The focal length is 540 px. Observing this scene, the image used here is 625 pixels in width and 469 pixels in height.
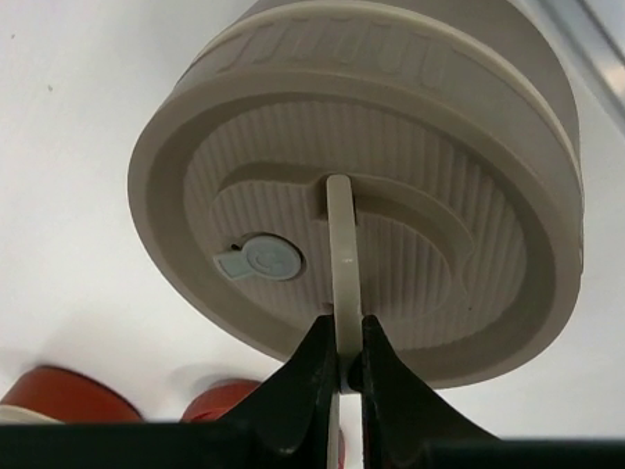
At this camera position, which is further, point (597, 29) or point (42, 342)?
point (42, 342)

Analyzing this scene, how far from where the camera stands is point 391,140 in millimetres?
107

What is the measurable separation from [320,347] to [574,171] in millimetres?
67

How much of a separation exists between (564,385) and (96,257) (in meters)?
0.247

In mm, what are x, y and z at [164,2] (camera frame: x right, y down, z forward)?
(-46, -73, 175)

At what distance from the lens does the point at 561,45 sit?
0.473 ft

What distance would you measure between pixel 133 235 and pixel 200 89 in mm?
177

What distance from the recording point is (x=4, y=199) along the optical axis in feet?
0.931

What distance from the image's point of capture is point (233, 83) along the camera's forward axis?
10.6 centimetres

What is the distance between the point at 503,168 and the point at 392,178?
23 millimetres

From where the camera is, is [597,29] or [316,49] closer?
[316,49]

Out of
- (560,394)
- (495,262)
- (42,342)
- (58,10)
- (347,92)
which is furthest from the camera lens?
(42,342)

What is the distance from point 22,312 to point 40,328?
0.65 inches

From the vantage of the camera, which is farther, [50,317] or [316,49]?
[50,317]

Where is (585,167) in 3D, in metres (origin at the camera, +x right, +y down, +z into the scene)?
(0.086, -0.021, 0.166)

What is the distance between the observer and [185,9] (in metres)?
0.175

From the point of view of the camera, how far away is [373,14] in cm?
10.8

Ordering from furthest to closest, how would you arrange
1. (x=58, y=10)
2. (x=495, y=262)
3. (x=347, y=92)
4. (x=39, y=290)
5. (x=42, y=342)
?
(x=42, y=342) > (x=39, y=290) > (x=58, y=10) > (x=495, y=262) > (x=347, y=92)

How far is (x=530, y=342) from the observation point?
0.441ft

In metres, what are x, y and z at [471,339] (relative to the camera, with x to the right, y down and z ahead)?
(0.044, 0.029, 0.146)

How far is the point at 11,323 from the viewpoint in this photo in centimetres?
39.9

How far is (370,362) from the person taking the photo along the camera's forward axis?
104 mm

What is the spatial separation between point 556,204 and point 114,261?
244mm
